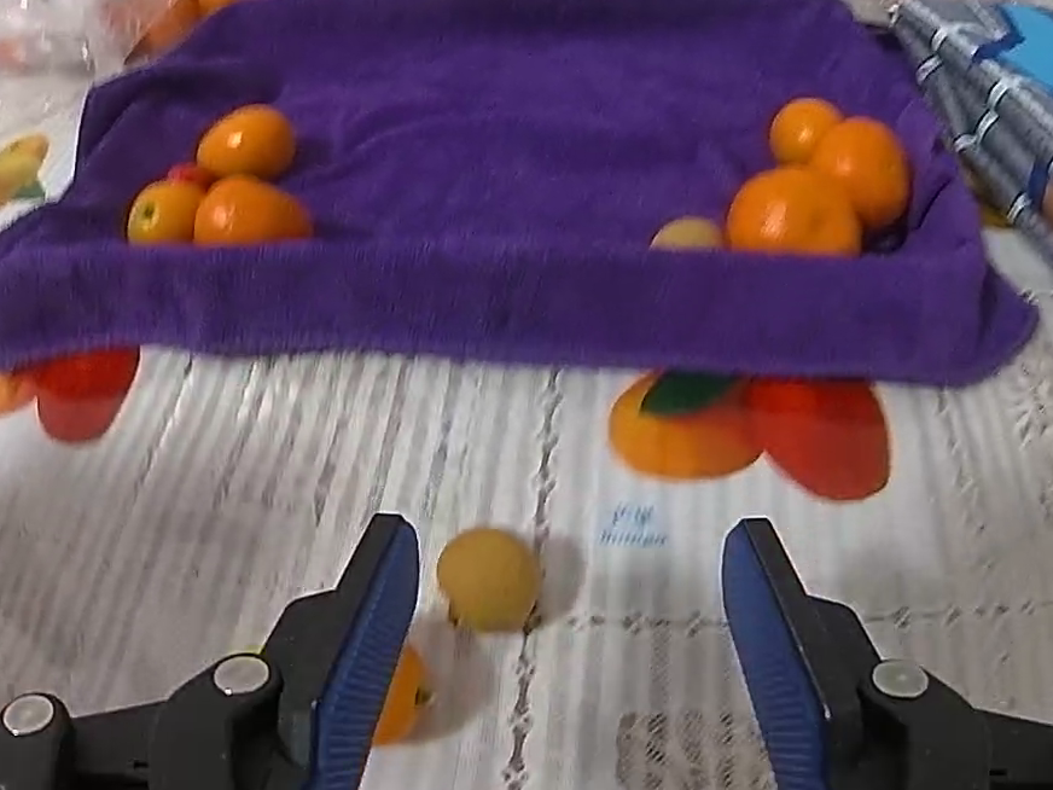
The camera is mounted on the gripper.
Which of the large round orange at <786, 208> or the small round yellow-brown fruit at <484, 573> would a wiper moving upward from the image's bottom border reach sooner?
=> the small round yellow-brown fruit
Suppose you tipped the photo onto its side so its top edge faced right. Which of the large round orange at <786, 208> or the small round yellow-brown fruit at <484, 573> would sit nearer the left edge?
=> the small round yellow-brown fruit
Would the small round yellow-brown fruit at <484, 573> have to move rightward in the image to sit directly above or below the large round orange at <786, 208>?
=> yes
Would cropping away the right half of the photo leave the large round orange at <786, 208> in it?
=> no
